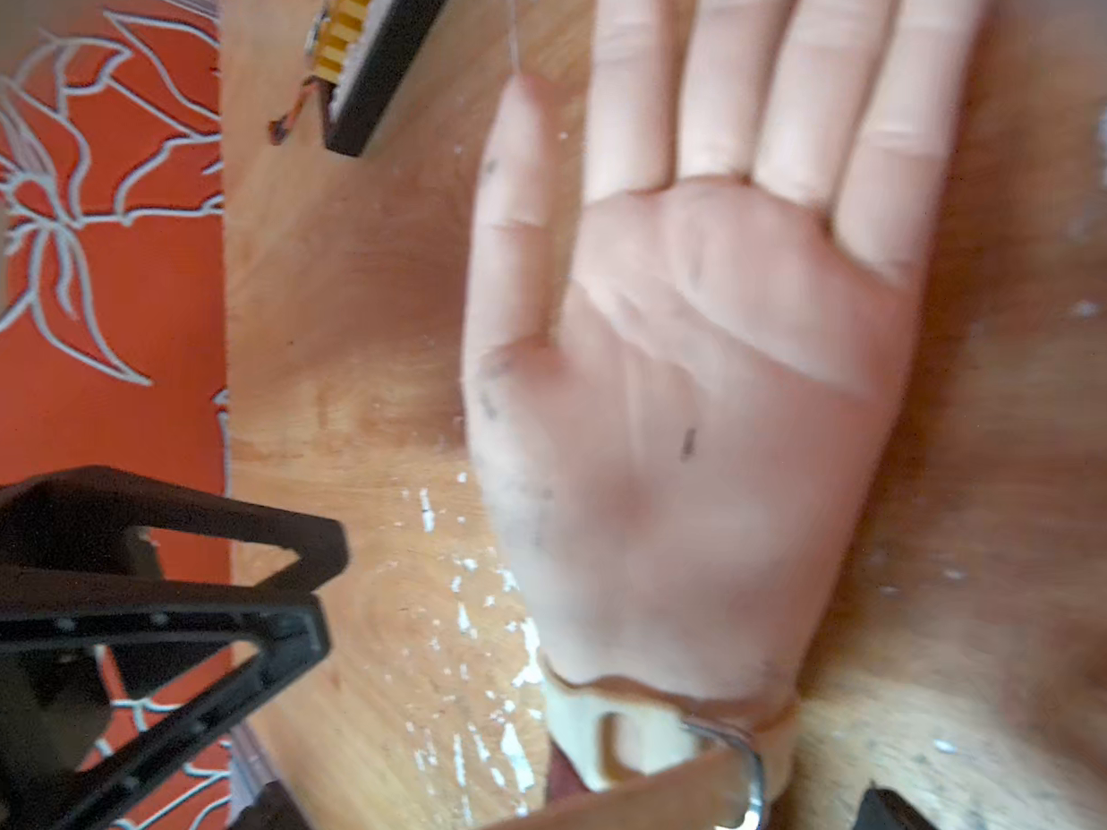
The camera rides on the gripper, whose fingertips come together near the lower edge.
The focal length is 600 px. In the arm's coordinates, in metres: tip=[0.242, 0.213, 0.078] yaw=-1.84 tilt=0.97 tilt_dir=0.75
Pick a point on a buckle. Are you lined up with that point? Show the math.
Buckle: at (745, 789)
Spot straight below the gripper: (582, 827)
Error right in the picture ≈ 0.006 m
Error up in the picture ≈ -0.003 m
Picture right, in the arm's axes = (cos(yaw), sin(yaw)) = (cos(-1.84), sin(-1.84)) = (-0.266, -0.964)
Picture up, in the arm's axes = (-sin(yaw), cos(yaw)) = (0.964, -0.266)
Move = error right × picture right + error up × picture up = 0.006 × (-0.266, -0.964) + (-0.003) × (0.964, -0.266) = (-0.004, -0.005) m
Goal = tip + move = (0.242, 0.213) + (-0.004, -0.005) = (0.238, 0.208) m
Length of the move = √((-0.004)² + (-0.005)²) = 0.006 m
Lined up (within 0.02 m)? 0.006 < 0.02, so yes
